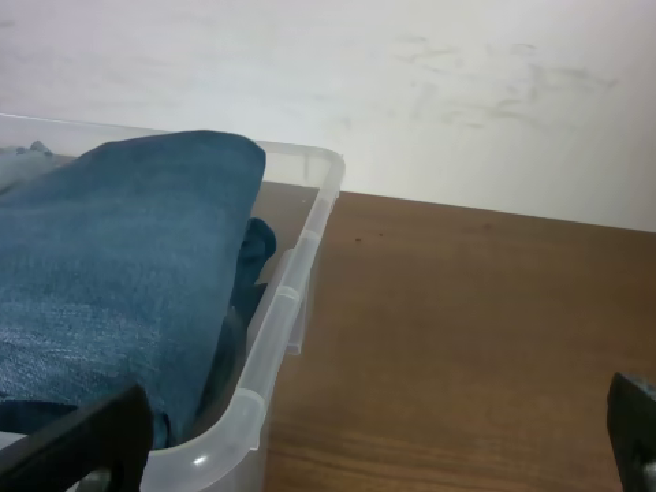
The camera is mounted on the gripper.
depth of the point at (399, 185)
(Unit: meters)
approx. 0.610 meters
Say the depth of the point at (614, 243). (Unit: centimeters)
approx. 53.5 centimeters
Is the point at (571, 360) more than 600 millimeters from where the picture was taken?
no
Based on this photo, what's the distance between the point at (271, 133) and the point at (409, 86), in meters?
approx. 0.195 meters
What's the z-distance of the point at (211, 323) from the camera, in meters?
approx. 0.202 meters
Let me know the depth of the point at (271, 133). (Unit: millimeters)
approx. 611 millimeters
